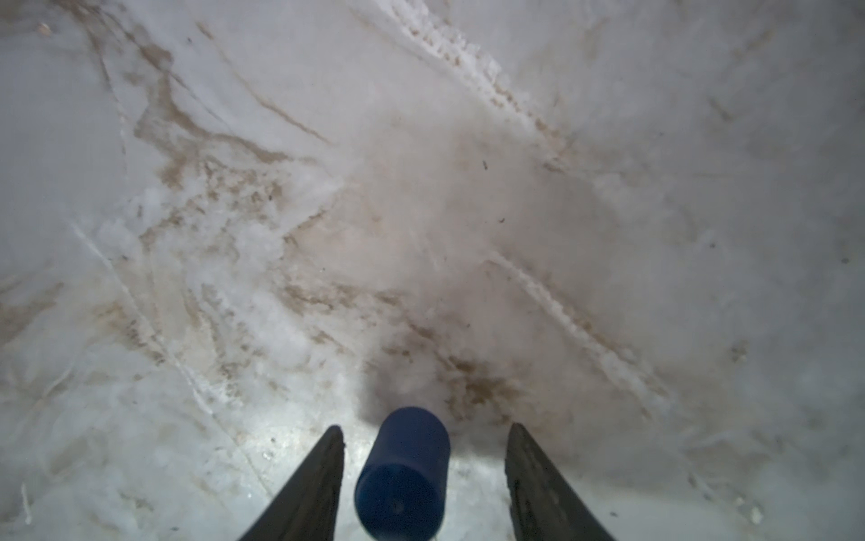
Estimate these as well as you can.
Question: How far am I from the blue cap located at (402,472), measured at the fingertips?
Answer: 1.6 cm

